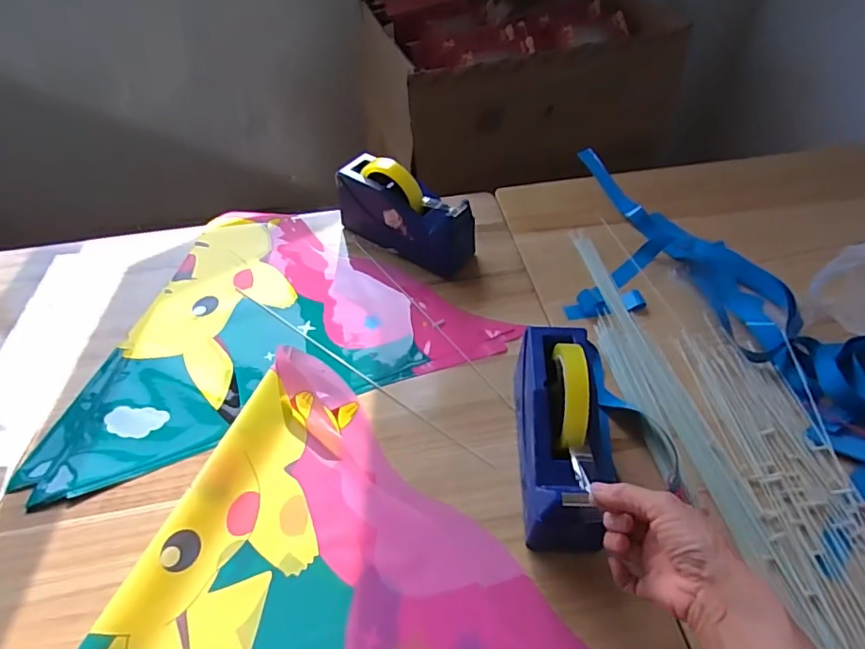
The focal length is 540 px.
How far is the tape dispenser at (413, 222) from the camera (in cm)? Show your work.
Opposite edges: (335, 176), (475, 248)
True span: about 22.1 cm
Span in pixels = sqrt((475 - 335)^2 + (248 - 176)^2) = 157 px
Depth = focal length * true span / span in pixels = 540 * 22.1 / 157 = 76.0 cm
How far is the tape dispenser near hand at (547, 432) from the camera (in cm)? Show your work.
Opposite edges: (556, 327), (573, 552)
True span: about 22.0 cm
Span in pixels = sqrt((573 - 556)^2 + (552 - 327)^2) = 226 px
Depth = focal length * true span / span in pixels = 540 * 22.0 / 226 = 52.6 cm
